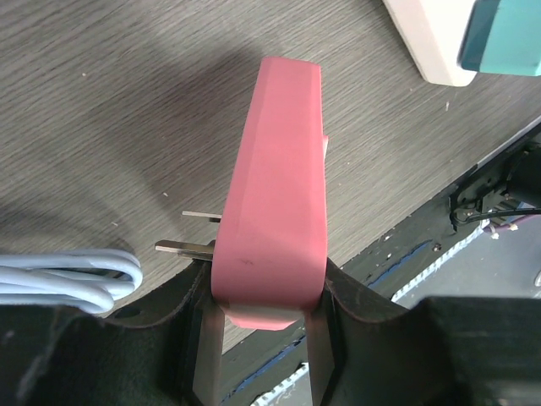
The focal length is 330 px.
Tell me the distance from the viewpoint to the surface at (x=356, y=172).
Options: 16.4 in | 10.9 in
10.9 in
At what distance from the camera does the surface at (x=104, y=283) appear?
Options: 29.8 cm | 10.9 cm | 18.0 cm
18.0 cm
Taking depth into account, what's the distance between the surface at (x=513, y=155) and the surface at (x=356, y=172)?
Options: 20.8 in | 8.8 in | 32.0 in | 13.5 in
8.8 in
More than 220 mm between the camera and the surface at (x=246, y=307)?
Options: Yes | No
No
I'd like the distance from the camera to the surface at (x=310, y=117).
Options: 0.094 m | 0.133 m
0.133 m
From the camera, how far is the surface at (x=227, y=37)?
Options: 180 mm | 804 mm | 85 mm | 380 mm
180 mm
